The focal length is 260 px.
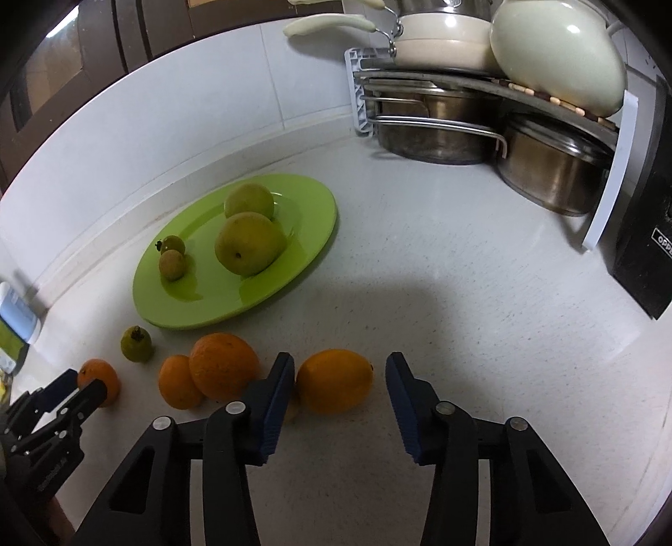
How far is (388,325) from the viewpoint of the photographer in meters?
0.157

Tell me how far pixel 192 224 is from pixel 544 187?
0.410 meters

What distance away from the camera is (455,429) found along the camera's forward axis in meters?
0.065

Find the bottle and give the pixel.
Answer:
(15, 311)

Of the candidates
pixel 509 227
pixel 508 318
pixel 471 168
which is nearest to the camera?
pixel 508 318

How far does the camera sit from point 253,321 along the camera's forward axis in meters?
0.173

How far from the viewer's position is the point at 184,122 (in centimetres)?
26.8

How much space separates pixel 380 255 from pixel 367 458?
0.144m

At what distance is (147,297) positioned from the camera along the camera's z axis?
0.606ft

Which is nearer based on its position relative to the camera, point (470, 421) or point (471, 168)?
point (470, 421)

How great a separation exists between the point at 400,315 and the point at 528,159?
0.236 m

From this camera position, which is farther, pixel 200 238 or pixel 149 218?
pixel 149 218

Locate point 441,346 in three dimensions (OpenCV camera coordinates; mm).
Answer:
(60, 34, 142)

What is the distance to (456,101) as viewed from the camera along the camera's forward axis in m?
0.222

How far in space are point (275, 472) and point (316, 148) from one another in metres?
0.437

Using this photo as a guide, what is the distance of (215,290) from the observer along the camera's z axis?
19.1cm

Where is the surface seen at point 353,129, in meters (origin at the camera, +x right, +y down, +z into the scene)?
(0.024, -0.281, 0.396)

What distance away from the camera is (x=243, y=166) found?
13.86 inches
